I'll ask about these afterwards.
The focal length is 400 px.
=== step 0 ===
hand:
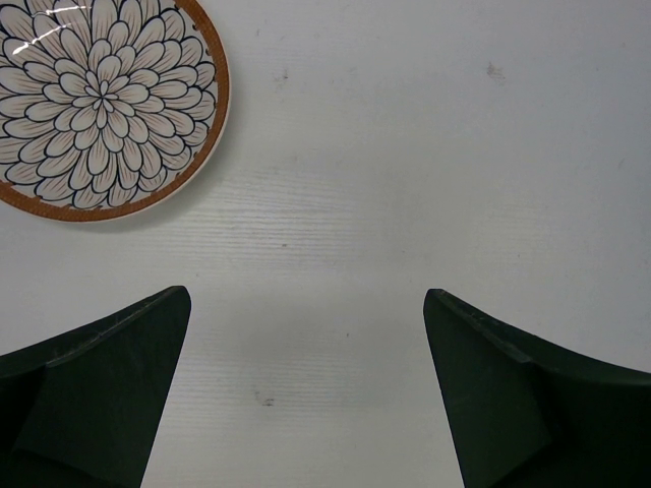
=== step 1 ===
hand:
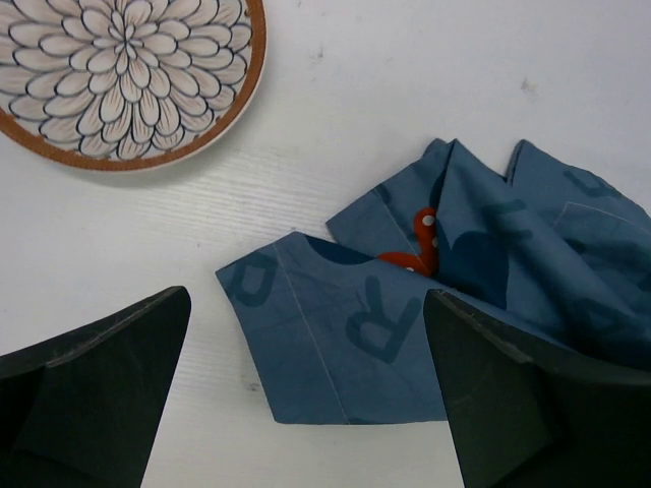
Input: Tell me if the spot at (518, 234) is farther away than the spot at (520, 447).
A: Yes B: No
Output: A
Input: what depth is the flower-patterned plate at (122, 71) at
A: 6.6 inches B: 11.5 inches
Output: B
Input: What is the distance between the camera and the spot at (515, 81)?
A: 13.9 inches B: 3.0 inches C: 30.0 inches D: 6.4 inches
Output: A
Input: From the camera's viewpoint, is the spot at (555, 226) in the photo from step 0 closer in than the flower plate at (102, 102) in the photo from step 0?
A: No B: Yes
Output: A
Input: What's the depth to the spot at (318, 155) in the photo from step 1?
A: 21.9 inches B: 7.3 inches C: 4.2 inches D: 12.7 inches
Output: D
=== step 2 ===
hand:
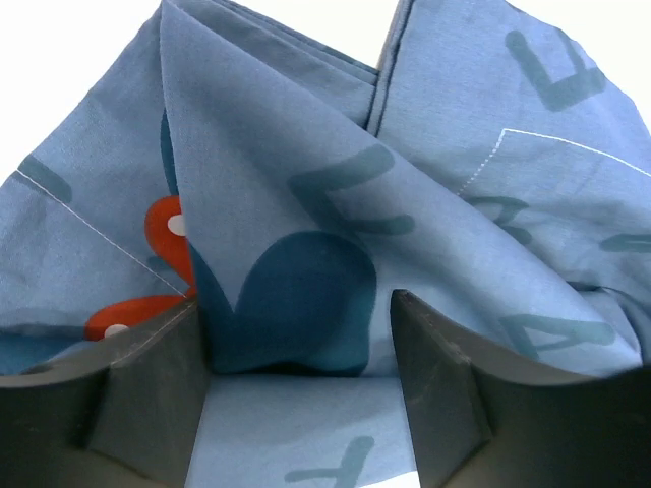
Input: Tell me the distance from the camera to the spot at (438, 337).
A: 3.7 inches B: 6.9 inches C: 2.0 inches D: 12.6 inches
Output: A
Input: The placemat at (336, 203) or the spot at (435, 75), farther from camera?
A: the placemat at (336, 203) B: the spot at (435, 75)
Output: B
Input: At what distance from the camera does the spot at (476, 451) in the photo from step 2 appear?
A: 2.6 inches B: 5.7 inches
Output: A
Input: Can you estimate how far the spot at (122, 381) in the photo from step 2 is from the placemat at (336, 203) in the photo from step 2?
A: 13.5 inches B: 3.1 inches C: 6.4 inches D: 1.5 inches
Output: B
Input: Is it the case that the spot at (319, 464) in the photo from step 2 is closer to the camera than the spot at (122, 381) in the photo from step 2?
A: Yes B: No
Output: B
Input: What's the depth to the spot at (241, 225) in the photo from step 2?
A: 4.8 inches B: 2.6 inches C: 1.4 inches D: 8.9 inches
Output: A
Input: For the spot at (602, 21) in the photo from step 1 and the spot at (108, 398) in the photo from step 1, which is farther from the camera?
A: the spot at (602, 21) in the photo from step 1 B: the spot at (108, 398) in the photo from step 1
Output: A
